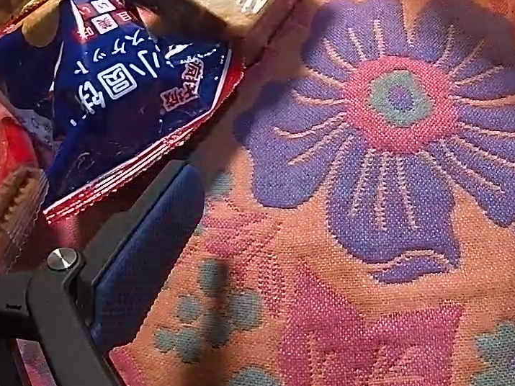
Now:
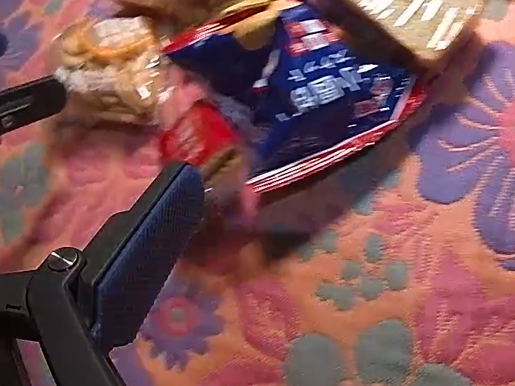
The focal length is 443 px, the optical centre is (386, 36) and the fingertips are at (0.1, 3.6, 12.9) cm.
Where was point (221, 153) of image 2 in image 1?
[12, 179]
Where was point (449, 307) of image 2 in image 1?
[319, 343]
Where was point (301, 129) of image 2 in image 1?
[96, 135]
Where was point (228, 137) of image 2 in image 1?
[26, 159]
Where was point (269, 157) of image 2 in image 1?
[65, 176]
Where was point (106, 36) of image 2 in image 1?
out of view
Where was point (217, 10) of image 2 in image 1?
[18, 9]
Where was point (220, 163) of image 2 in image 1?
[13, 192]
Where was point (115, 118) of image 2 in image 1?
out of view
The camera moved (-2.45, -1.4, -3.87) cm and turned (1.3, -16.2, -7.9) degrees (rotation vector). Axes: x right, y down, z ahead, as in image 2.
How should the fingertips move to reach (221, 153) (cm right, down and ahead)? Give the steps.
In image 1: (12, 179)
Lens distortion: too large to triangulate
Estimated depth ≈ 16.1 cm
Right of the camera ≈ -6.5 cm
Down from the camera ≈ 4.6 cm
From the fingertips = (right, down, depth) − fingertips = (-6.5, 4.6, 16.1) − (0.1, 3.6, 12.9) = (-6.6, 1.0, 3.2) cm
Between the fingers? no
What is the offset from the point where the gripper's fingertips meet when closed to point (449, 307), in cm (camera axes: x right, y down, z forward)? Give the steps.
In image 1: (319, 343)
Lens distortion: too large to triangulate
Estimated depth ≈ 14.0 cm
Right of the camera ≈ 2.3 cm
Down from the camera ≈ 10.0 cm
From the fingertips = (right, down, depth) − fingertips = (2.3, 10.0, 14.0) − (0.1, 3.6, 12.9) = (2.2, 6.4, 1.1) cm
Between the fingers? no
